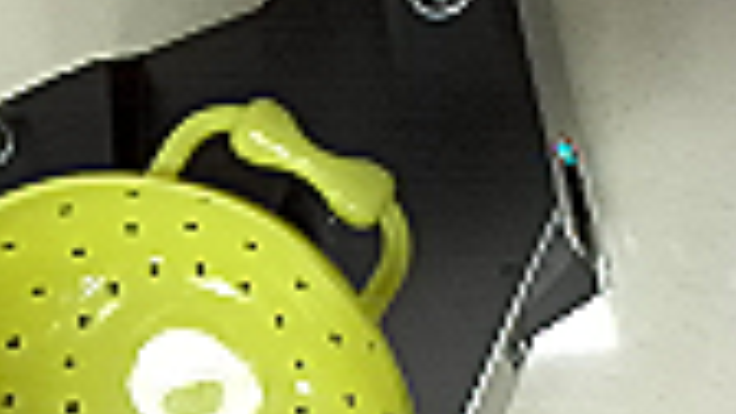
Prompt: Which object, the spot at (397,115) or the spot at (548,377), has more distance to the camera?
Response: The spot at (548,377).

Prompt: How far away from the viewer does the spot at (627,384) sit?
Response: 27.4 inches.

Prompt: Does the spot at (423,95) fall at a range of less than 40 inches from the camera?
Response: Yes.

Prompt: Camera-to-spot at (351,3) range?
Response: 19.9 inches.

